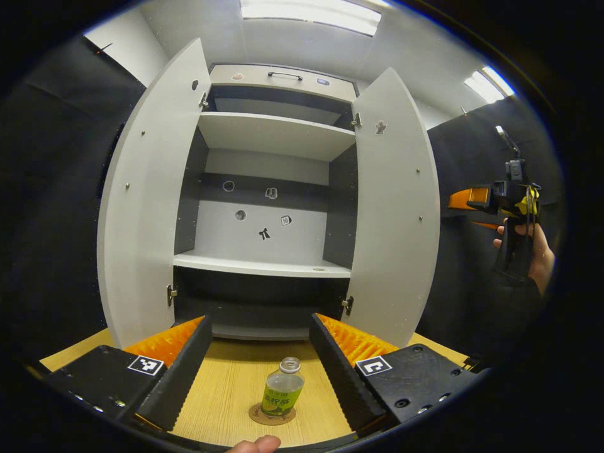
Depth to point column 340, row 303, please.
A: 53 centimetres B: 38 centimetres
A
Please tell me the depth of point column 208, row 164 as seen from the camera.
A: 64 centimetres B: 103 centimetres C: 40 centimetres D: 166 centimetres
A
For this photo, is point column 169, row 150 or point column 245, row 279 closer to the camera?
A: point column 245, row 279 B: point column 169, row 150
B
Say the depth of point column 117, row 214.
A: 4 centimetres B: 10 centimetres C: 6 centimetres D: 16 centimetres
D
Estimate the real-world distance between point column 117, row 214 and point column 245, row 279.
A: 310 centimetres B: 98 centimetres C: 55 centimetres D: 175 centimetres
C
